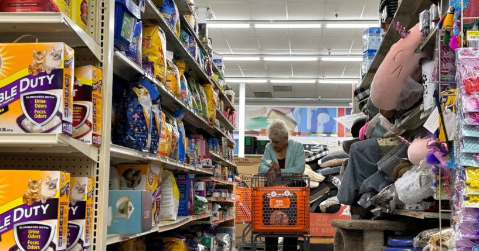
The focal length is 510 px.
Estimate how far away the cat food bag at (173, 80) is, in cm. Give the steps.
Opposite edges: (167, 59), (179, 97)
True size ≈ 27.1 cm
Size in the image = √((179 - 167)² + (97 - 59)²) = 40 px
Depth = focal length · true size / size in the image = 510 · 27.1 / 40 = 345.5 cm
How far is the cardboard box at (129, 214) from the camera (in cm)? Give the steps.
Opposite edges: (107, 211), (152, 211)
True size ≈ 20.7 cm
Size in the image = 152 - 107 = 45 px
Depth = focal length · true size / size in the image = 510 · 20.7 / 45 = 234.6 cm
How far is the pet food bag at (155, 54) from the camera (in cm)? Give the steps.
Opposite edges: (155, 24), (155, 77)
True size ≈ 31.4 cm
Size in the image = 77 - 24 = 53 px
Depth = focal length · true size / size in the image = 510 · 31.4 / 53 = 302.2 cm
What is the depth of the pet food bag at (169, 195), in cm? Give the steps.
Opposite edges: (170, 171), (169, 220)
True size ≈ 32.8 cm
Size in the image = √((170 - 169)² + (220 - 171)²) = 49 px
Depth = focal length · true size / size in the image = 510 · 32.8 / 49 = 341.4 cm
